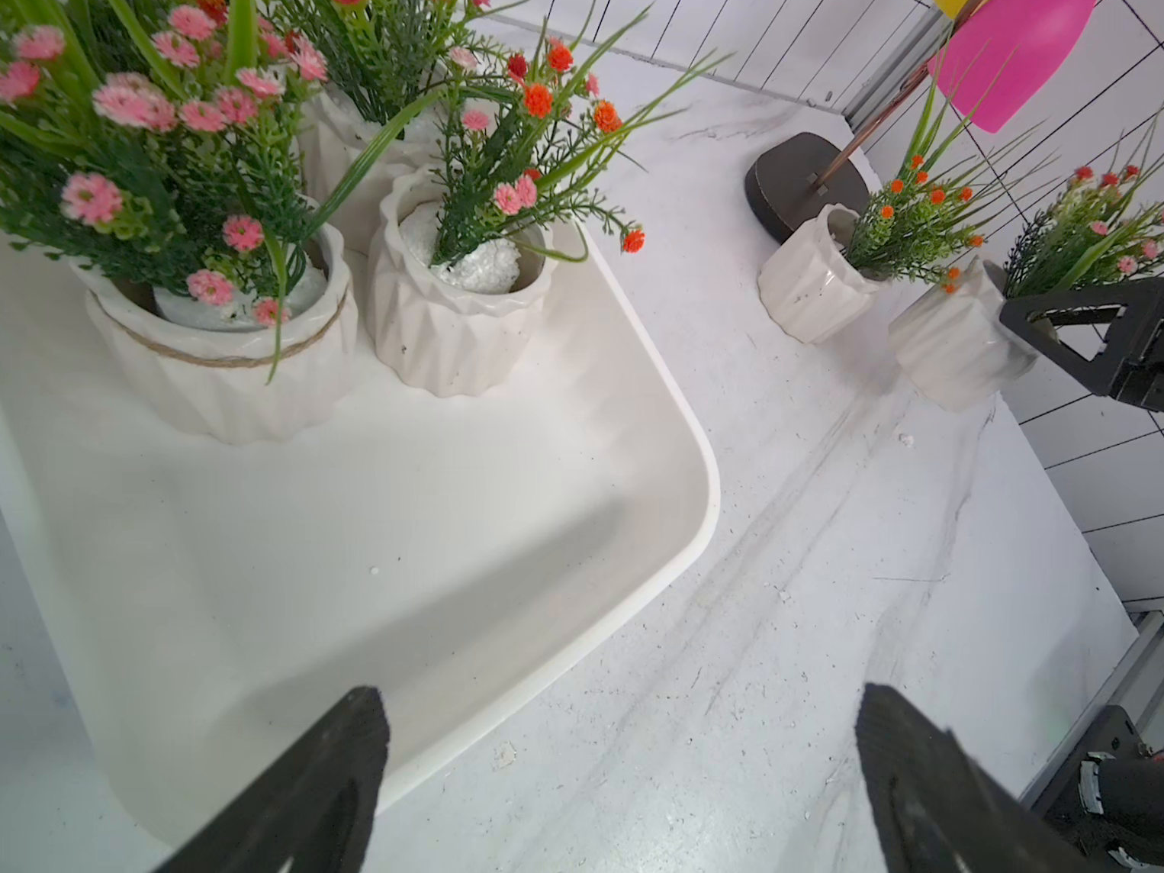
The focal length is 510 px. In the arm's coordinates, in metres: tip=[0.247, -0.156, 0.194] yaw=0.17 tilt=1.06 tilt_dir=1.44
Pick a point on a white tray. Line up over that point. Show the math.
White tray: pixel (446, 529)
Spot straight below the gripper: (467, 718)
Gap right in the picture ≈ -0.005 m
Gap up in the picture ≈ 0.082 m
Picture right, in the arm's axes = (cos(yaw), sin(yaw)) = (cos(0.17), sin(0.17)) = (0.986, 0.169)
Picture up, in the arm's axes = (-sin(yaw), cos(yaw)) = (-0.169, 0.986)
Move = gap right × picture right + gap up × picture up = -0.005 × (0.986, 0.169) + 0.082 × (-0.169, 0.986) = (-0.019, 0.080) m
Target = tip + move = (0.247, -0.156) + (-0.019, 0.080) = (0.228, -0.076) m
Length of the move = √((-0.019)² + 0.080²) = 0.082 m
Lined up already (within 0.02 m)? 0.082 ≥ 0.02, so no
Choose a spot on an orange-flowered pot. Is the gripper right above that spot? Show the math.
Orange-flowered pot: pixel (816, 286)
Spot straight below the gripper: (467, 718)
Gap right in the picture ≈ 0.252 m
Gap up in the picture ≈ 0.297 m
Picture right, in the arm's axes = (cos(yaw), sin(yaw)) = (cos(0.17), sin(0.17)) = (0.986, 0.169)
Picture up, in the arm's axes = (-sin(yaw), cos(yaw)) = (-0.169, 0.986)
Move = gap right × picture right + gap up × picture up = 0.252 × (0.986, 0.169) + 0.297 × (-0.169, 0.986) = (0.198, 0.335) m
Target = tip + move = (0.247, -0.156) + (0.198, 0.335) = (0.445, 0.179) m
Length of the move = √(0.198² + 0.335²) = 0.389 m
Lined up (within 0.02 m)? 0.389 ≥ 0.02, so no
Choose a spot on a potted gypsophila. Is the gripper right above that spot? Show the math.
Potted gypsophila: pixel (956, 346)
Spot straight below the gripper: (467, 718)
Gap right in the picture ≈ 0.323 m
Gap up in the picture ≈ 0.230 m
Picture right, in the arm's axes = (cos(yaw), sin(yaw)) = (cos(0.17), sin(0.17)) = (0.986, 0.169)
Picture up, in the arm's axes = (-sin(yaw), cos(yaw)) = (-0.169, 0.986)
Move = gap right × picture right + gap up × picture up = 0.323 × (0.986, 0.169) + 0.230 × (-0.169, 0.986) = (0.280, 0.281) m
Target = tip + move = (0.247, -0.156) + (0.280, 0.281) = (0.527, 0.125) m
Length of the move = √(0.280² + 0.281²) = 0.397 m
Lined up (within 0.02 m)? 0.397 ≥ 0.02, so no
